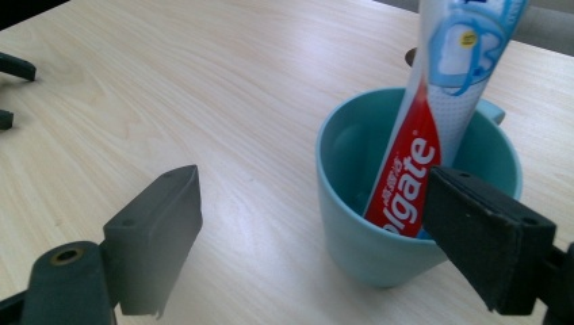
From the teal mug at (379, 251), how far is pixel (60, 207), in cm? Just the number.
27.0

From pixel (87, 202), how far is pixel (398, 280), in cm? Just the number.
25.6

From pixel (289, 206), how far is pixel (259, 306), in cm? Just the number.
7.5

From pixel (469, 202), how far is pixel (344, 72), in cm? Just the number.
27.2

So how much further back is pixel (344, 72) than the teal mug at (379, 251), then, in cm? Just the number.
19.7

